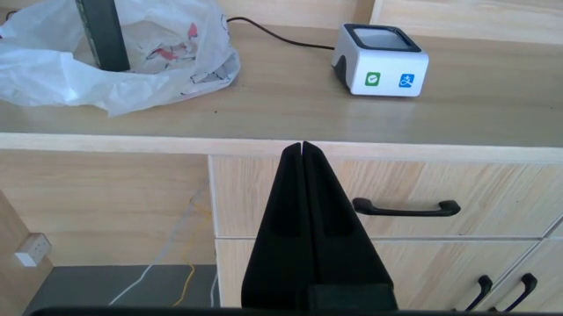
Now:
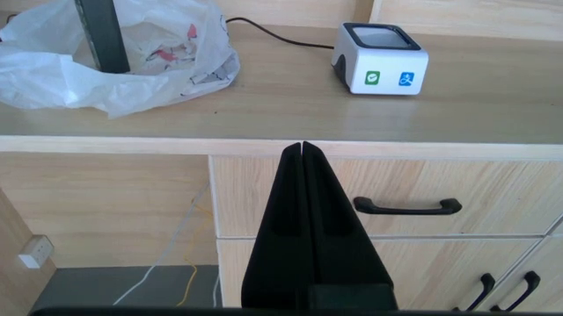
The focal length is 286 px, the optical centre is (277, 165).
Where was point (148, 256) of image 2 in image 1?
[145, 255]
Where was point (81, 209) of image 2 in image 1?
[79, 207]
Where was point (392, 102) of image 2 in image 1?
[392, 103]
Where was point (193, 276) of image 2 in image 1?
[190, 276]
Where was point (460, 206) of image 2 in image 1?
[459, 208]
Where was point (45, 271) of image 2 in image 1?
[42, 269]
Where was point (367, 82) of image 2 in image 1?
[367, 83]
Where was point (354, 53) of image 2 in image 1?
[354, 55]
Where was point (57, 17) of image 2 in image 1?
[57, 15]
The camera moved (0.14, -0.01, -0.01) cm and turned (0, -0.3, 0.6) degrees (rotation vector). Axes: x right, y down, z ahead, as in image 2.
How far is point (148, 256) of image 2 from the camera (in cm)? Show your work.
Same point in image 1: (145, 255)
Lens distortion: small
Corrected for the turn = (145, 255) rotated by (0, 0.3, -0.6) degrees = (148, 256)
Shift in x = 148 - 148 = 0 px, too small to triangulate
Depth ≈ 104.8 cm
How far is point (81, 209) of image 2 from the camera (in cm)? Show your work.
Same point in image 1: (79, 207)
Lens distortion: small
Corrected for the turn = (79, 207) rotated by (0, 0.3, -0.6) degrees = (82, 209)
Shift in x = 82 - 81 = 1 px, too small to triangulate
Depth ≈ 89.7 cm
